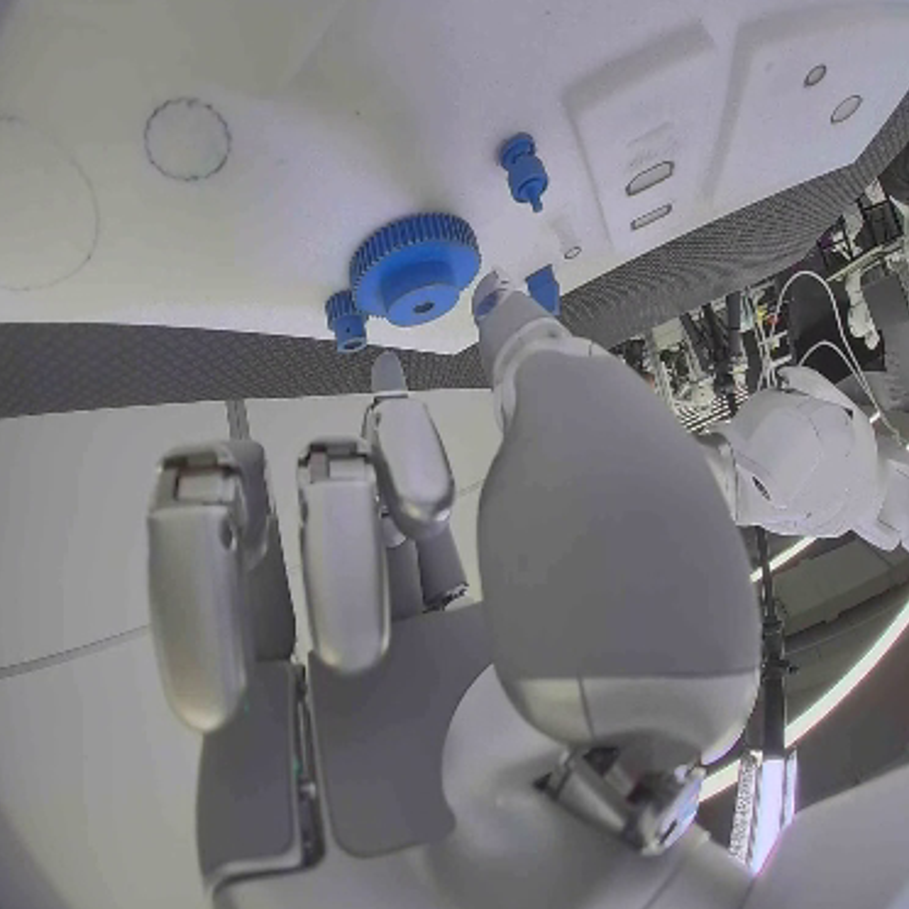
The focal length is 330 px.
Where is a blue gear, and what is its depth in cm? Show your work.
Location: (409, 272)
Opposite edges: (354, 285), (477, 254)
Size in pixels = sqrt((477 - 354)^2 + (285 - 254)^2) = 127 px
Real size ≈ 5.5 cm
Distance = focal length * real size / size in pixels = 330 * 5.5 / 127 = 14.3 cm
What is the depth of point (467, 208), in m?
0.131
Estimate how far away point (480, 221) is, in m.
0.141
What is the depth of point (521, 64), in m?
0.074
